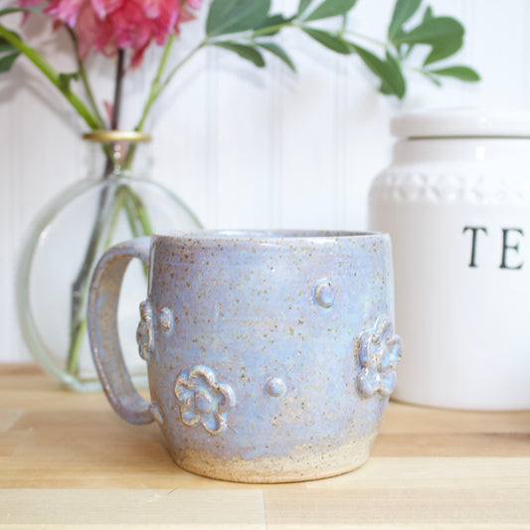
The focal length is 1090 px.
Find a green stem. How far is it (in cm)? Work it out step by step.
Position in the image: (85, 78)
Edges: (68, 26), (101, 128)
Apparent span = sqrt((101 - 68)**2 + (128 - 26)**2) = 107 px
Physical span ~ 5.3 cm
Distance = focal length * physical span / apparent span = 1090 * 5.3 / 107 = 54.0 cm
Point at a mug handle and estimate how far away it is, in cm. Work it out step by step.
Position in the image: (109, 328)
Edges: (113, 247), (125, 420)
Apparent span = sqrt((125 - 113)**2 + (420 - 247)**2) = 173 px
Physical span ~ 7.0 cm
Distance = focal length * physical span / apparent span = 1090 * 7.0 / 173 = 44.1 cm
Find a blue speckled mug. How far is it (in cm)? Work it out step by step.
Position in the image: (256, 348)
Edges: (88, 324), (393, 369)
Apparent span = sqrt((393 - 88)**2 + (369 - 324)**2) = 308 px
Physical span ~ 11.1 cm
Distance = focal length * physical span / apparent span = 1090 * 11.1 / 308 = 39.3 cm
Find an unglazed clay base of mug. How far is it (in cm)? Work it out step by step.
Position in the image: (275, 464)
Edges: (180, 466), (367, 458)
Apparent span = sqrt((367 - 180)**2 + (466 - 458)**2) = 187 px
Physical span ~ 6.9 cm
Distance = focal length * physical span / apparent span = 1090 * 6.9 / 187 = 40.2 cm
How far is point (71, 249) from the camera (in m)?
0.530
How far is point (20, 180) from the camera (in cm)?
58.8
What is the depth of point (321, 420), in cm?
39.5
